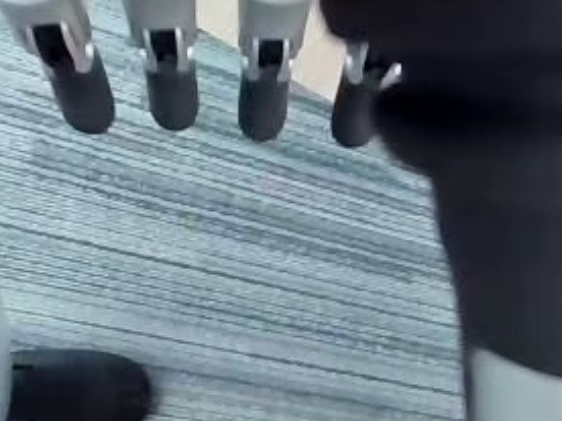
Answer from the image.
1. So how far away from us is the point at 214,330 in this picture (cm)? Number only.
47.5
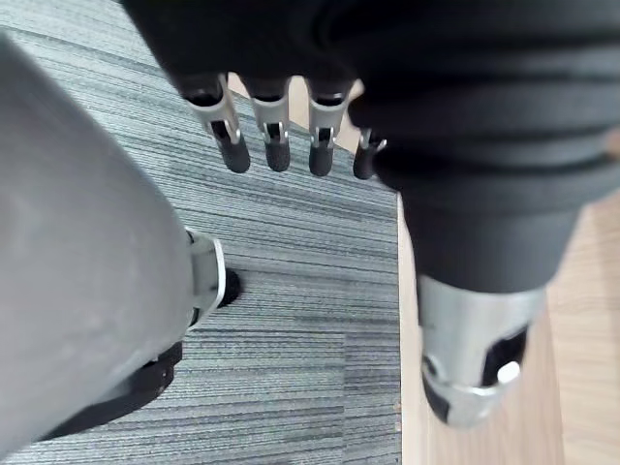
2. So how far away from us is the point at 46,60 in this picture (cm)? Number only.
41.3
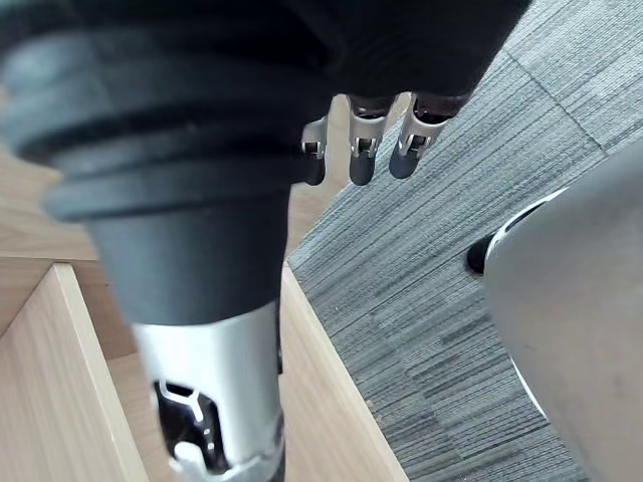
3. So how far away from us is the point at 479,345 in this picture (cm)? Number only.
54.3
